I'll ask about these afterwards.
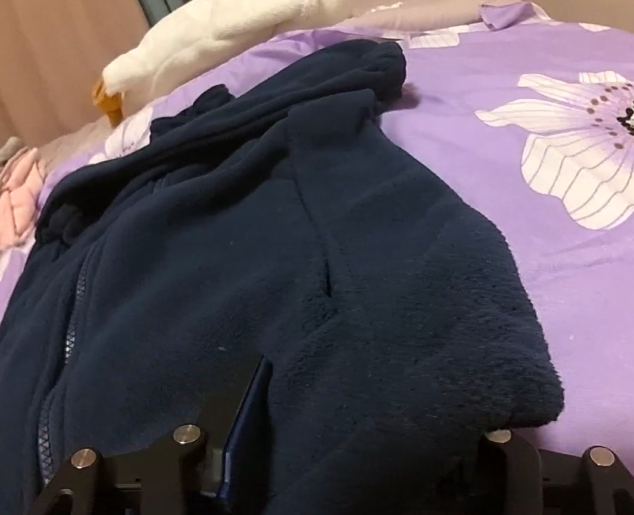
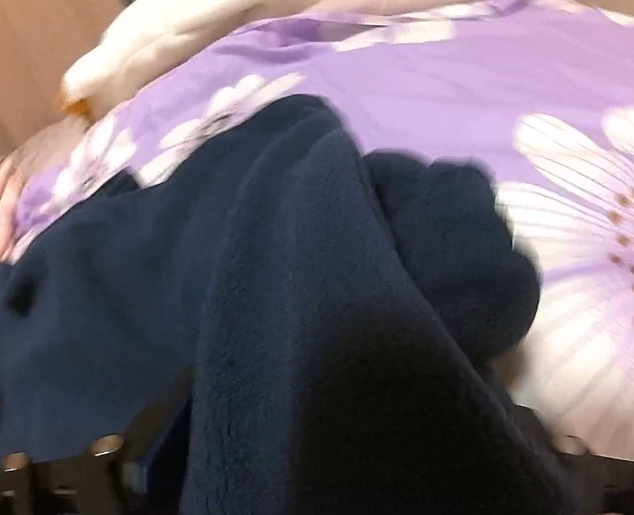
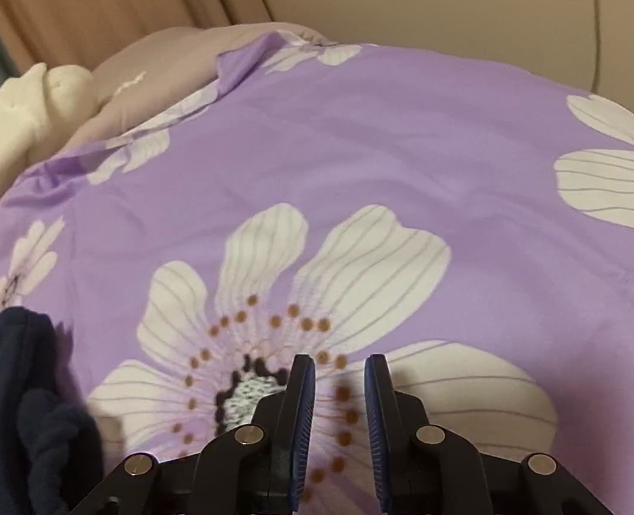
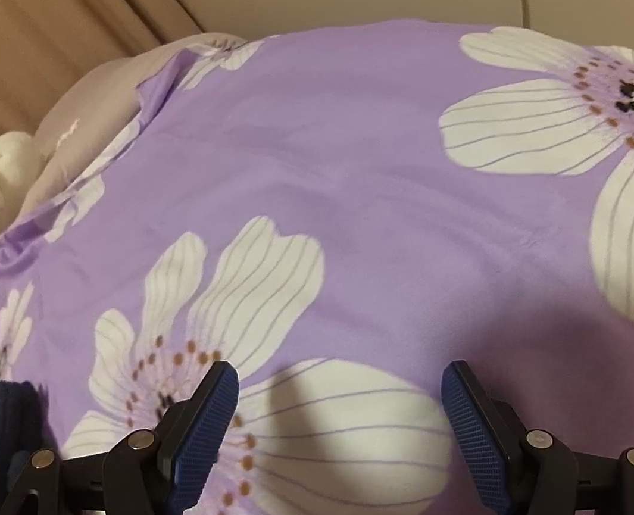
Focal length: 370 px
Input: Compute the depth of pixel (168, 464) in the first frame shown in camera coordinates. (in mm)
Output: about 62 mm
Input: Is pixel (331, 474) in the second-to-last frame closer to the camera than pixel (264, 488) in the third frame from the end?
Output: no
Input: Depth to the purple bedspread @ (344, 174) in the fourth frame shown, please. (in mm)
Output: about 181 mm
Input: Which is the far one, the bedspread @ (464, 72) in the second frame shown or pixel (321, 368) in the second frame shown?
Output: the bedspread @ (464, 72) in the second frame shown
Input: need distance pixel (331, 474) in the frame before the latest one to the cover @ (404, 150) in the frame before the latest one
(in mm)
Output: about 192 mm
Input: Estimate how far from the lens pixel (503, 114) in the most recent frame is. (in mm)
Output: about 146 mm
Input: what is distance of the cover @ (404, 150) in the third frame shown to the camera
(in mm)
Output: about 227 mm
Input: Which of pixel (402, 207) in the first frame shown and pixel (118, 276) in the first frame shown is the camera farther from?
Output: pixel (118, 276) in the first frame shown
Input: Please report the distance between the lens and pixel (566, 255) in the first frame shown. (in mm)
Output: about 110 mm
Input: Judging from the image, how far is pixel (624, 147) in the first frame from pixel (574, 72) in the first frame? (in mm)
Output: about 157 mm
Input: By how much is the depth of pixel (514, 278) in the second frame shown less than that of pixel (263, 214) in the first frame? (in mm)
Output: 79 mm
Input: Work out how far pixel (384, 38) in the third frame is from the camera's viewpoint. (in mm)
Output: about 835 mm
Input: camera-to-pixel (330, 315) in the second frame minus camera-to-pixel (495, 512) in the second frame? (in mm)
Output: about 33 mm
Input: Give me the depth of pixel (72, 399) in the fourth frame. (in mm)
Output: about 211 mm
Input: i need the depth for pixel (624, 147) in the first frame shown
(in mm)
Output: about 137 mm
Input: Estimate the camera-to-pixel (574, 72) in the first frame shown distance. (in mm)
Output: about 234 mm
